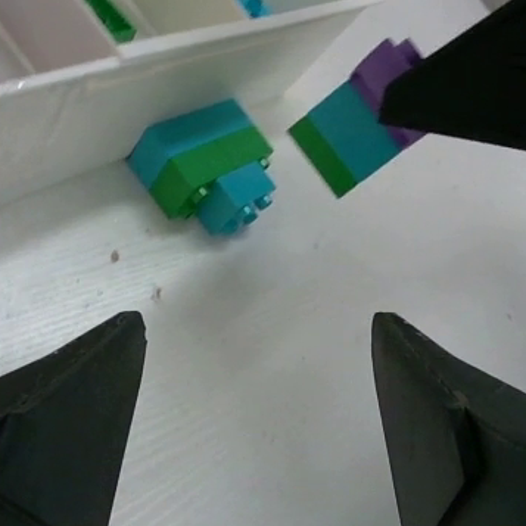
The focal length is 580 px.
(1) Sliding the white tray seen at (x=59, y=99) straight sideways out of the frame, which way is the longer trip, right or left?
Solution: Right.
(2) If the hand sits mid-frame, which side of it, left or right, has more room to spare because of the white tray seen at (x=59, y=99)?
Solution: Right.
